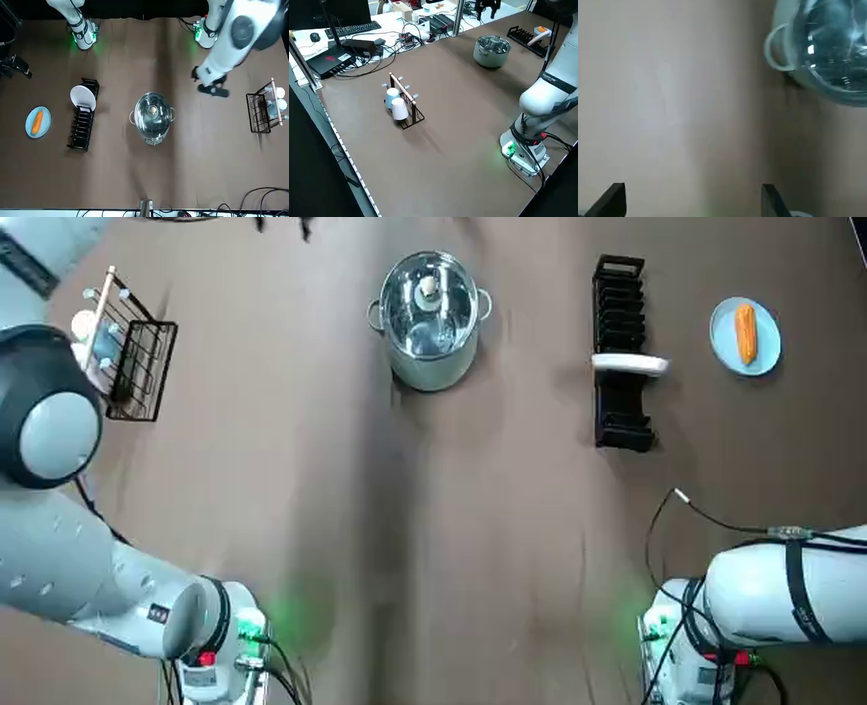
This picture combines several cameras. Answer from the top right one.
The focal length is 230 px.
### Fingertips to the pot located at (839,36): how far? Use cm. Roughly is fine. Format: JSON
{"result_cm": 33}

